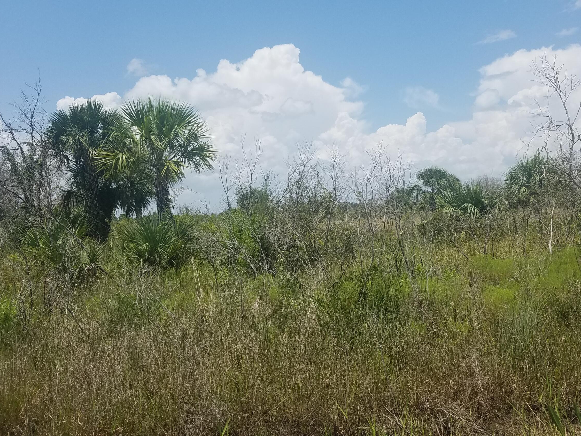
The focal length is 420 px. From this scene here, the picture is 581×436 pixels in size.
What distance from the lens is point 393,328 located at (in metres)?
4.56

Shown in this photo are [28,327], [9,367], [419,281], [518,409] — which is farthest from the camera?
[419,281]

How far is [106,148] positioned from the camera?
1394cm

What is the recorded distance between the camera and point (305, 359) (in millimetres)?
3997

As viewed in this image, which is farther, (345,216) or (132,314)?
(345,216)

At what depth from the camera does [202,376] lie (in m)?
3.79

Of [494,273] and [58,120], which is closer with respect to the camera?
[494,273]

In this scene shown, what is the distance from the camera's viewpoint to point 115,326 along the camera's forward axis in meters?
5.28

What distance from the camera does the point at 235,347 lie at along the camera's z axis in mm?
4133

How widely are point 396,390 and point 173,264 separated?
7332 mm

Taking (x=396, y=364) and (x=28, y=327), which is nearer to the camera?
(x=396, y=364)

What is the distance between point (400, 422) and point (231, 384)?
1.47 metres

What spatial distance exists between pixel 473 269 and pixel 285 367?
15.2 ft

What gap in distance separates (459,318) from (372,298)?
1.04m

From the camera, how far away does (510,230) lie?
1002cm

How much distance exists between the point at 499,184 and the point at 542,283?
816 cm

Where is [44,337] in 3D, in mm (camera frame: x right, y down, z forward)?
(-2676, 1311, 4896)

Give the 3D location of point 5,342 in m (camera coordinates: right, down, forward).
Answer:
(-3.16, 1.39, 5.01)

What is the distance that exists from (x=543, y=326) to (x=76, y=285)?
694cm

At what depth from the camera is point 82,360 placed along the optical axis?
395 cm

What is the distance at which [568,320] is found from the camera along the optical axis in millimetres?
4625

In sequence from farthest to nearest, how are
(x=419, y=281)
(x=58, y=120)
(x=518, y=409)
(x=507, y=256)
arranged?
(x=58, y=120)
(x=507, y=256)
(x=419, y=281)
(x=518, y=409)

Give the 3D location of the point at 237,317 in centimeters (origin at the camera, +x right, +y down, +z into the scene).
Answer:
(-59, 112, 483)
